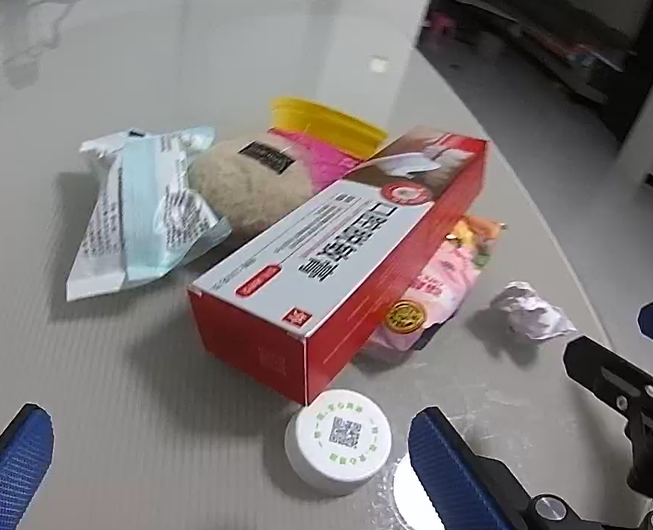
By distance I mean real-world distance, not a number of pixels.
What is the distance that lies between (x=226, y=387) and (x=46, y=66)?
346 millimetres

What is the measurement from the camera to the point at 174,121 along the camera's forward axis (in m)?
0.303

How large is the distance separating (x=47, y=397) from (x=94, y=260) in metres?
0.062

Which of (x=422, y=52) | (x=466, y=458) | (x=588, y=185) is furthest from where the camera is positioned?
(x=422, y=52)

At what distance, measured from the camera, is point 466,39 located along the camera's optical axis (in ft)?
13.500

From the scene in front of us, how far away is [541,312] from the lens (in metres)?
0.227

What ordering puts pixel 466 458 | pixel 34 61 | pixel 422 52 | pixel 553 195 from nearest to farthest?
pixel 466 458
pixel 34 61
pixel 553 195
pixel 422 52

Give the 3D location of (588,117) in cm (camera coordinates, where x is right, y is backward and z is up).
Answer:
(255.2, -371.0, 137.2)

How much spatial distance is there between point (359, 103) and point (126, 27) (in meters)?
0.276

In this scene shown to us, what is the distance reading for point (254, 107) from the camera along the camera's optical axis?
34.5 centimetres

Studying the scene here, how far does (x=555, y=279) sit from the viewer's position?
29.6 cm

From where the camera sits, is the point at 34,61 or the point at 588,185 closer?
the point at 34,61

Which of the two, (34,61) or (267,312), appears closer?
(267,312)

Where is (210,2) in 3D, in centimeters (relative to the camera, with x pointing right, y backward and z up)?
(-14.4, -55.3, 36.9)

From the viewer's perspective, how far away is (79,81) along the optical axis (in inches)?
12.56

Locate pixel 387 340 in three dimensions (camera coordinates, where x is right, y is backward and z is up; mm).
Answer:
(27, -197, -32)

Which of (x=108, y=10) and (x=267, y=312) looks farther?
(x=108, y=10)

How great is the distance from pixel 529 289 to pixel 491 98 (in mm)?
3182

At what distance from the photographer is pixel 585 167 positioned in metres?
2.683

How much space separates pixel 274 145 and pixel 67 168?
12.9 centimetres

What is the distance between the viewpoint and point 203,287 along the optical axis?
0.519ft

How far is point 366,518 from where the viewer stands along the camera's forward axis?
15.4 cm

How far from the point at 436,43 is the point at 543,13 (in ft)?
7.666
